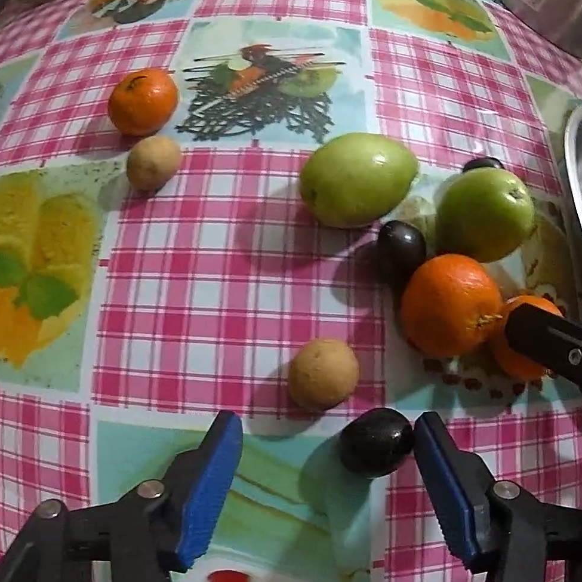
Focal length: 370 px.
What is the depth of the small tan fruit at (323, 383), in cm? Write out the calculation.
True size ≈ 2.5 cm
Edge pixels: (323, 338), (323, 410)
Size in the image = 410 - 338 = 72 px
Depth = focal length × true size / size in the image = 370 × 2.5 / 72 = 12.8 cm
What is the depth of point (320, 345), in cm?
12.6
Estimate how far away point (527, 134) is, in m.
0.19
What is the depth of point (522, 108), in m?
0.20
